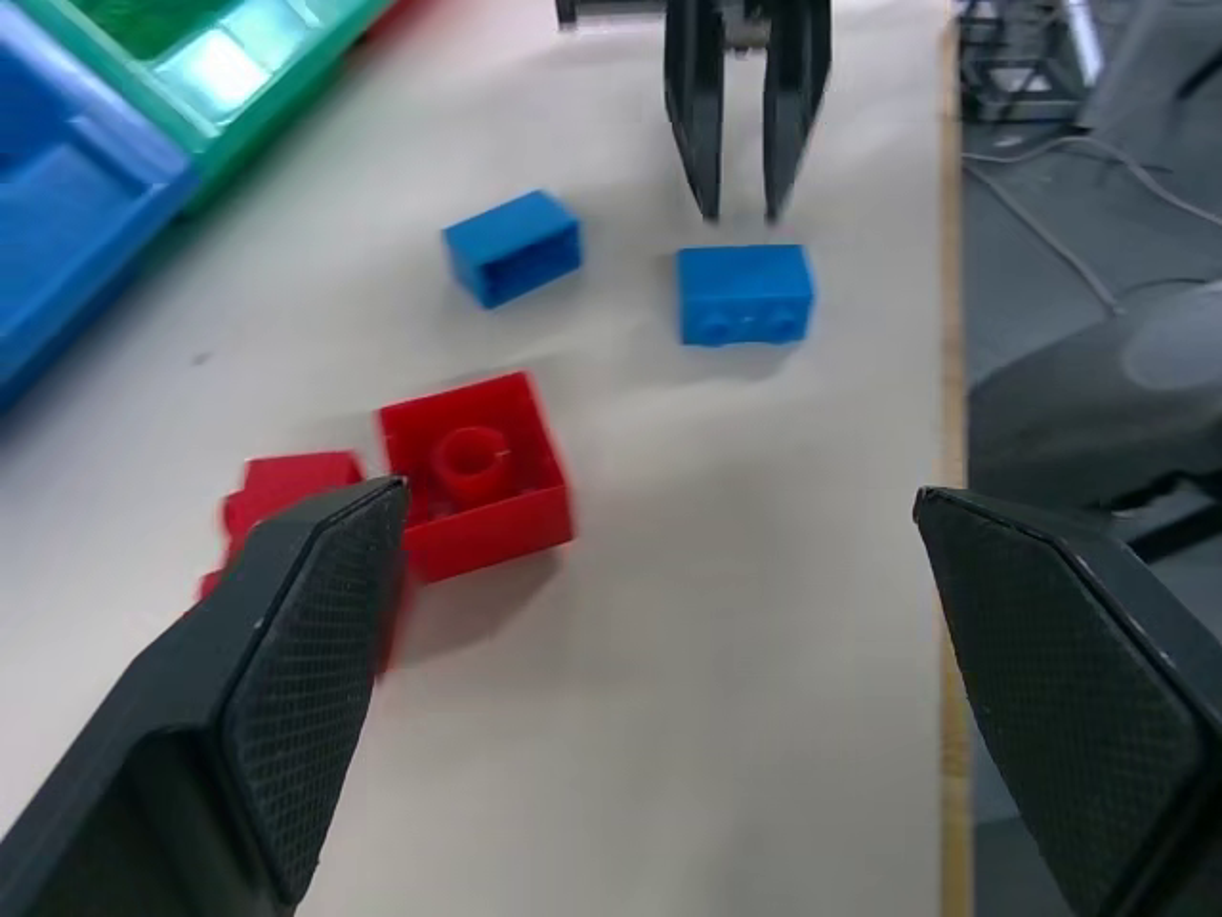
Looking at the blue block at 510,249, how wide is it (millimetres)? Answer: 25 millimetres
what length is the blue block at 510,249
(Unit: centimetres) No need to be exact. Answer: 4 centimetres
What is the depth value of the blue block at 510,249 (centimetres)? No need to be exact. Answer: 20 centimetres
